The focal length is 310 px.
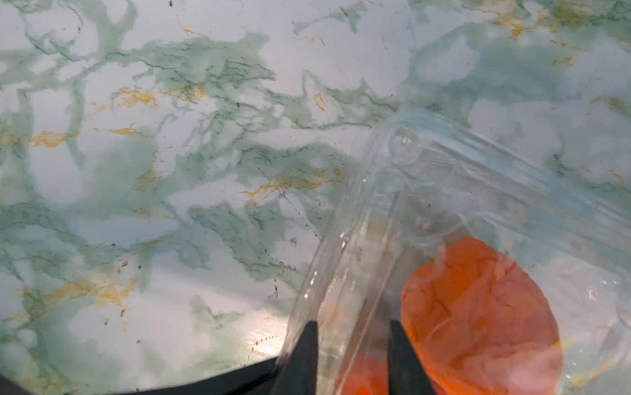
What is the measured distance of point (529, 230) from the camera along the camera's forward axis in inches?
7.32

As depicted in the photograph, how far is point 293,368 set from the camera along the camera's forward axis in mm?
79

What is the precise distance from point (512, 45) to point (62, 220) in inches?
12.89

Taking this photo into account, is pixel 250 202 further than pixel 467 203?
Yes

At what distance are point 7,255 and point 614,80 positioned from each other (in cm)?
42.4

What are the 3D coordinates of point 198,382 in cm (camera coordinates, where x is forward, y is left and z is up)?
(10.2, 3.4, -5.1)

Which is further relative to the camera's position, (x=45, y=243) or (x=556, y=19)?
(x=45, y=243)

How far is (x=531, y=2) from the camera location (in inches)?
7.20

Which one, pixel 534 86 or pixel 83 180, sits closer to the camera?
pixel 534 86

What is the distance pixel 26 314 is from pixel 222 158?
16.5cm

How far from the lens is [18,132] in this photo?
0.789 ft

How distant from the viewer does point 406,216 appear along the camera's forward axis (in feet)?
0.647

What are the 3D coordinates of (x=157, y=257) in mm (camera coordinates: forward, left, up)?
(224, 105, -36)

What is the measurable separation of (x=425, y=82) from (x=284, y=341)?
0.182 metres

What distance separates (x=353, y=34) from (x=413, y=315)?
16.7 centimetres

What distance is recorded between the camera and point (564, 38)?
0.592 ft

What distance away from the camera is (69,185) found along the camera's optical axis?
234 mm

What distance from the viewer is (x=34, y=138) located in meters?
0.238

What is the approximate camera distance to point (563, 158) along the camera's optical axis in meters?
0.182

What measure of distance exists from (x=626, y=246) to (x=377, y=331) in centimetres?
16.0

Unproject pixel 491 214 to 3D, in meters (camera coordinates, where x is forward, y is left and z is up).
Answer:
(0.189, -0.112, -0.010)
